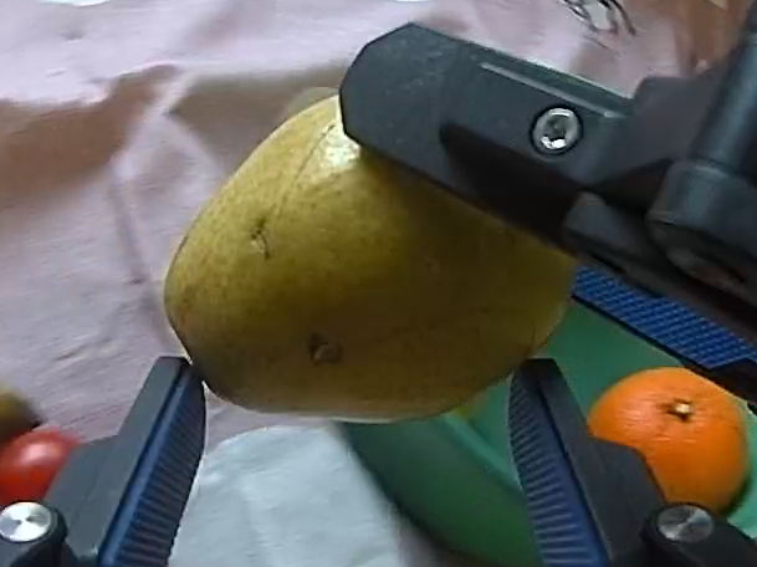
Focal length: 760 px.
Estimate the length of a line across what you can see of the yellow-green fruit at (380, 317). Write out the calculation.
Actual size ≈ 4.8 cm
Edge pixels: (210, 201), (483, 387)
Size in the image = √((483 − 210)² + (387 − 201)²) = 330 px
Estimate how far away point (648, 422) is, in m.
0.242
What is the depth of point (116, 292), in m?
0.239
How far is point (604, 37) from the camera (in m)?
0.553
